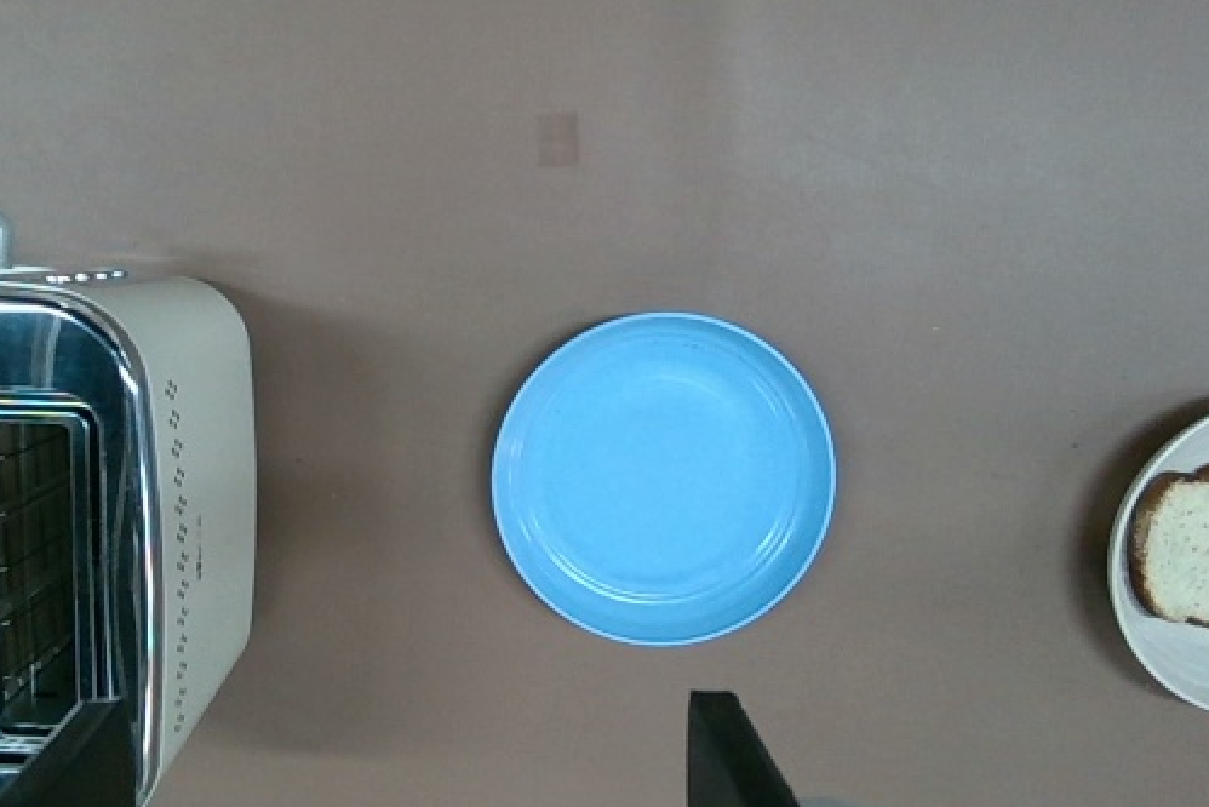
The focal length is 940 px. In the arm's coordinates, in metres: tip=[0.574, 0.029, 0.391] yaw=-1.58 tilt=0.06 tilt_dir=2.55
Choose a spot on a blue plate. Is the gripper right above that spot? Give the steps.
Blue plate: at (665, 454)
Where the gripper would land: (481, 371)
Gap right in the picture ≈ 0.108 m
Gap up in the picture ≈ -0.051 m
Picture right, in the arm's axes = (cos(yaw), sin(yaw)) = (cos(-1.58), sin(-1.58)) = (-0.009, -1.000)
Picture up, in the arm's axes = (-sin(yaw), cos(yaw)) = (1.000, -0.009)
Move = gap right * picture right + gap up * picture up = 0.108 * (-0.009, -1.000) + (-0.051) * (1.000, -0.009) = (-0.052, -0.108) m
Target = tip + move = (0.574, 0.029) + (-0.052, -0.108) = (0.522, -0.079) m
Distance to move = sqrt((-0.052)^2 + (-0.108)^2) = 0.120 m
Lined up (within 0.02 m)? 0.120 >= 0.02, so no
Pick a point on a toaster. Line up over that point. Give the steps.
Toaster: at (83, 393)
Where the gripper would land: (481, 371)
Gap right in the picture ≈ -0.156 m
Gap up in the picture ≈ 0.023 m (measured in the arm's xy plane; from this camera angle, the point appears below the landing spot)
Picture right, in the arm's axes = (cos(yaw), sin(yaw)) = (cos(-1.58), sin(-1.58)) = (-0.009, -1.000)
Picture up, in the arm's axes = (-sin(yaw), cos(yaw)) = (1.000, -0.009)
Move = gap right * picture right + gap up * picture up = -0.156 * (-0.009, -1.000) + 0.023 * (1.000, -0.009) = (0.024, 0.156) m
Target = tip + move = (0.574, 0.029) + (0.024, 0.156) = (0.598, 0.185) m
Distance to move = sqrt(0.024^2 + 0.156^2) = 0.158 m
Lined up before moving (within 0.02 m)? 0.158 >= 0.02, so no
